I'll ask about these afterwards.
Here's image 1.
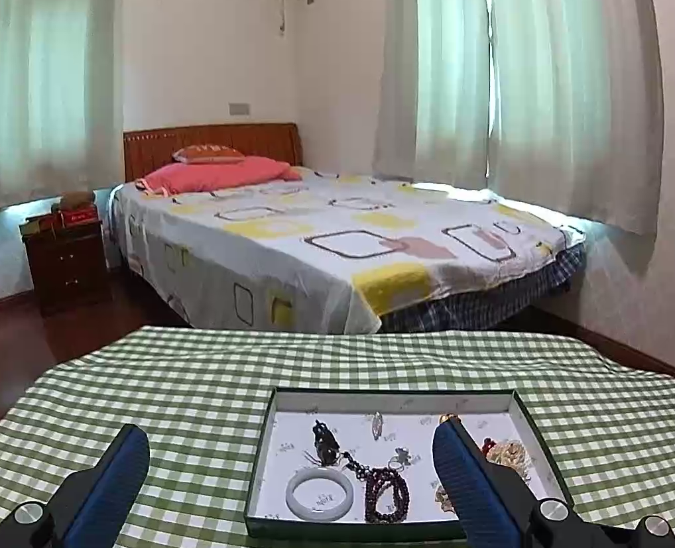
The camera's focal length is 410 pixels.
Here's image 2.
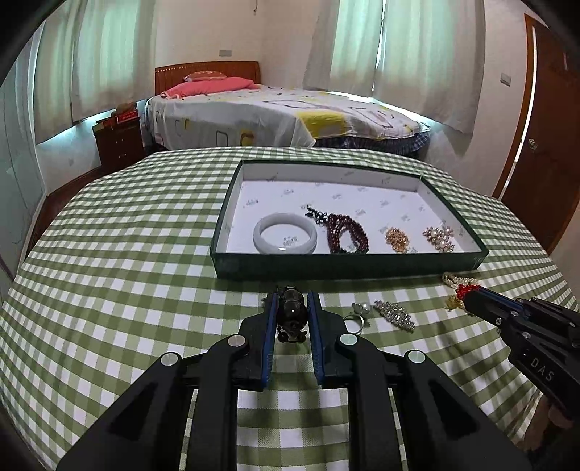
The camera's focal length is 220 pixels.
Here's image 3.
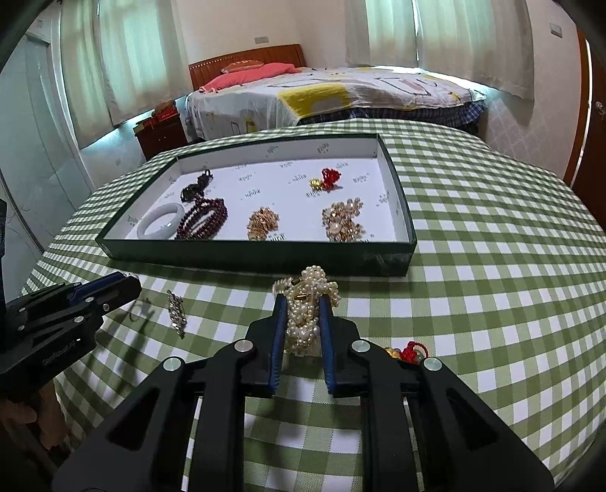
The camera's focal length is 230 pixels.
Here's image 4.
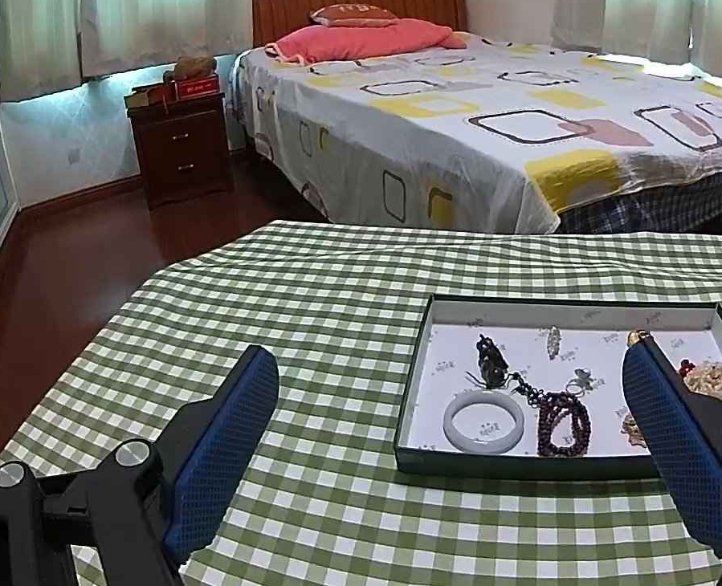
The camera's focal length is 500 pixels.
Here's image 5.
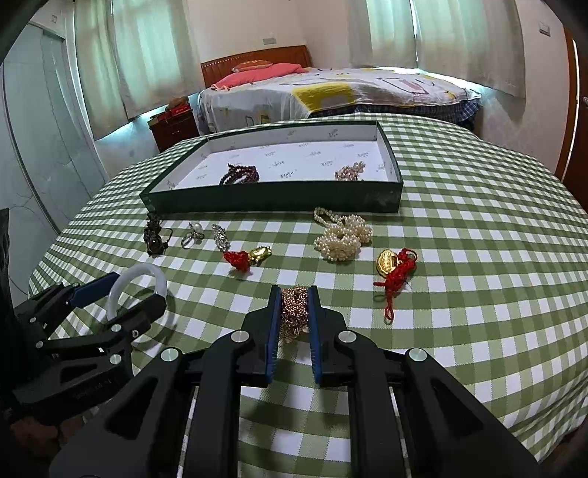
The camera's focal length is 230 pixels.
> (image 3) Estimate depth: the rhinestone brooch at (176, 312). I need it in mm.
152 mm
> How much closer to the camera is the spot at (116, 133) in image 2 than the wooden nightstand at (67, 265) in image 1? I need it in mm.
565 mm
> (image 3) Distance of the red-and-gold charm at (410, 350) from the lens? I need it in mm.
115 mm
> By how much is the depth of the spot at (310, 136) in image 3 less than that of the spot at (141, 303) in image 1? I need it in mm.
1750 mm
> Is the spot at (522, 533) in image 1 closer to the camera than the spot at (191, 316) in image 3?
yes
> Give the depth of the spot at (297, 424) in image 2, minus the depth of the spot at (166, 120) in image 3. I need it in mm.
-1523 mm
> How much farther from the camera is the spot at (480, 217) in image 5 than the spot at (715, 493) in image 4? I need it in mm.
122 mm
